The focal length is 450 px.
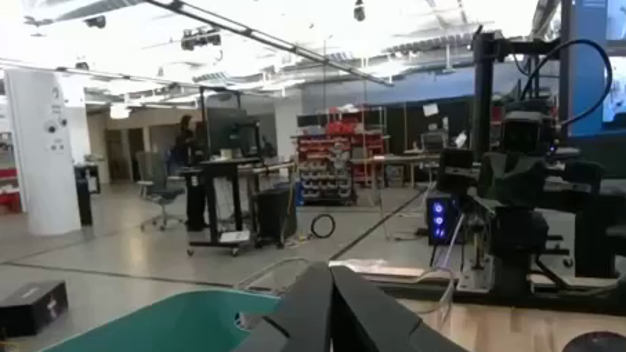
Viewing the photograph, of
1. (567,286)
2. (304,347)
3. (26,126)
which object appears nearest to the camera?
(304,347)

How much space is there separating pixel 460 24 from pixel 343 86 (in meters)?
1.43

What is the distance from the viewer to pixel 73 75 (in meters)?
4.81

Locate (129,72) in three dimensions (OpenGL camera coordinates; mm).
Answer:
(-2039, 1144, -4908)

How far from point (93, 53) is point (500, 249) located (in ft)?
17.08

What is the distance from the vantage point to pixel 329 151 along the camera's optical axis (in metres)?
4.89

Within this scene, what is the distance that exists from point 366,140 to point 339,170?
46.3 centimetres

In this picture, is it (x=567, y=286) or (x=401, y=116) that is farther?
(x=401, y=116)

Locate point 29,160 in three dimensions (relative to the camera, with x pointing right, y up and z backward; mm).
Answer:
(-2795, 152, -4249)

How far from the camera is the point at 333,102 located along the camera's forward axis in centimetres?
512.7

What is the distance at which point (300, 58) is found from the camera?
505.4 centimetres

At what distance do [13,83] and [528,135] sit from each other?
492.4cm

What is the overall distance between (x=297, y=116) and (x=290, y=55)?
669 mm

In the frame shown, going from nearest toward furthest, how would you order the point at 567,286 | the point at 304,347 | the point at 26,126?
1. the point at 304,347
2. the point at 567,286
3. the point at 26,126

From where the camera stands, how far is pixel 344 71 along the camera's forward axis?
5022 millimetres

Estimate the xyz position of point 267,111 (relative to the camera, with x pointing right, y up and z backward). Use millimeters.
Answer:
(-520, 721, -5051)

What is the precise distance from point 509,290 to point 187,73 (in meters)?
4.92

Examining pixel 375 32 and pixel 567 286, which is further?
pixel 375 32

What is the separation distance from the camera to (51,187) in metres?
4.36

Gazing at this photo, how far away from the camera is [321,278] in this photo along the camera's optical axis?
0.313 ft

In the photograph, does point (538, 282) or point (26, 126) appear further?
point (26, 126)

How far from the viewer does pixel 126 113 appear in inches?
200.25

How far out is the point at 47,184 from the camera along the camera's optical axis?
4.34 meters
